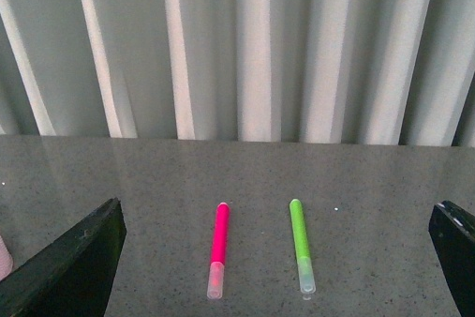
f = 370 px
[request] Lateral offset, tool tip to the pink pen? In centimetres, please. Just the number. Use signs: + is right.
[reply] -3.3
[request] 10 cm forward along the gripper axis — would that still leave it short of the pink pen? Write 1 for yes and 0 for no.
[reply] 1
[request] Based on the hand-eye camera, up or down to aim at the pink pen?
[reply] down
